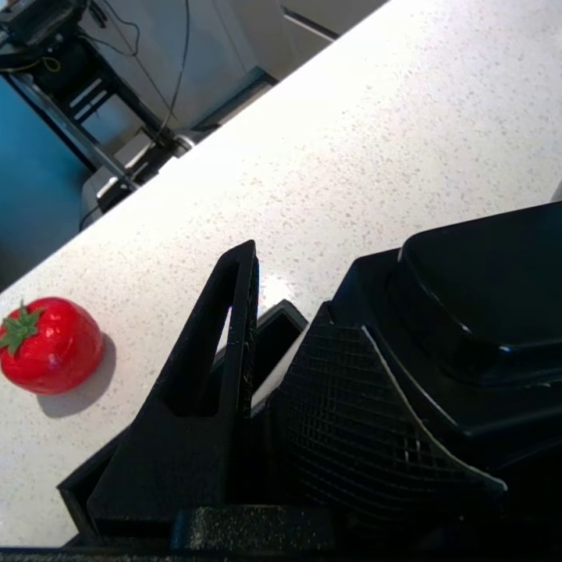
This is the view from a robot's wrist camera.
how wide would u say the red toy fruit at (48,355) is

Roughly 7.4 centimetres

